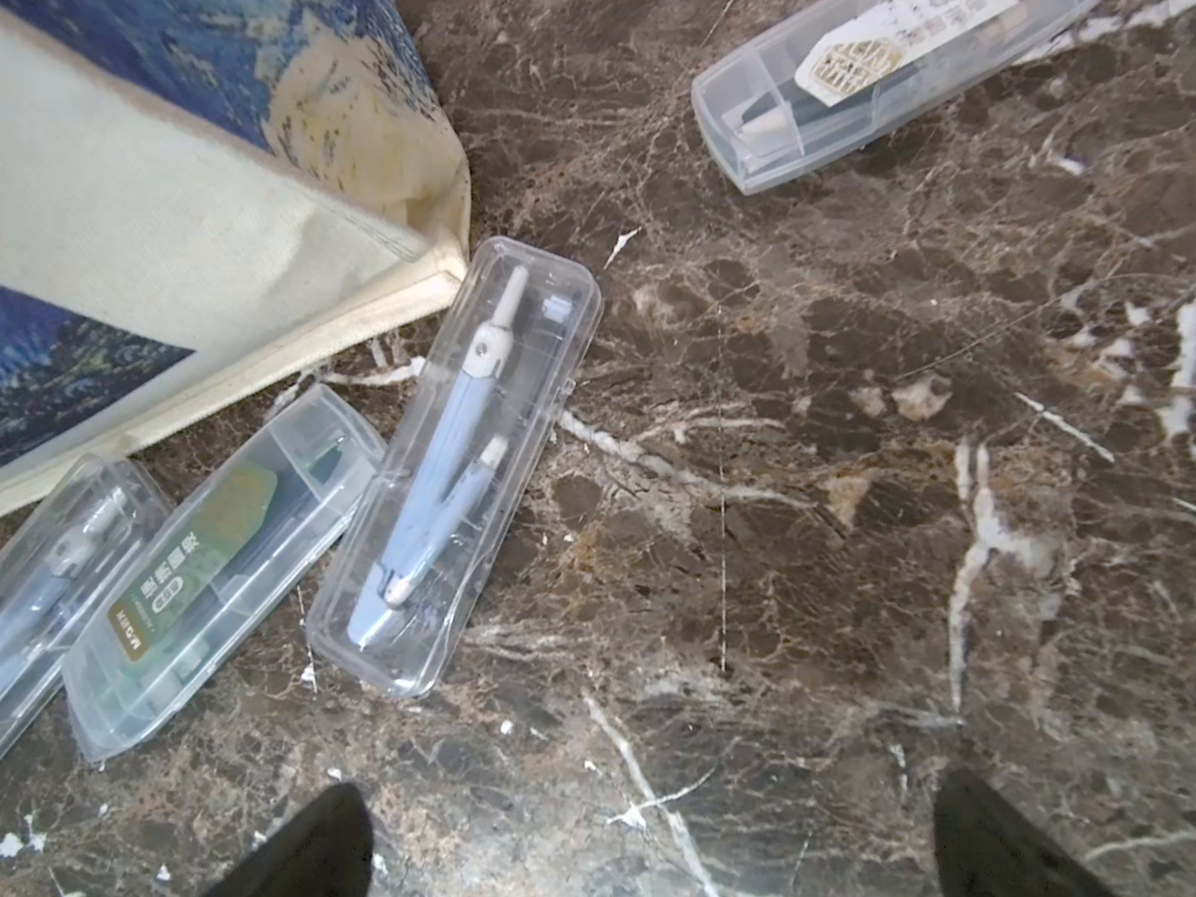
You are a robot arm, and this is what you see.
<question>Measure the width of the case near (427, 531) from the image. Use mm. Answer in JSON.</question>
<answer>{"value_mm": 47}</answer>
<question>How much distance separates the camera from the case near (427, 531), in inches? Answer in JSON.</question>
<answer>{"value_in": 7.3}</answer>
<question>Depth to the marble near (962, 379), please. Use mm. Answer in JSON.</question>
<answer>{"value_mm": 176}</answer>
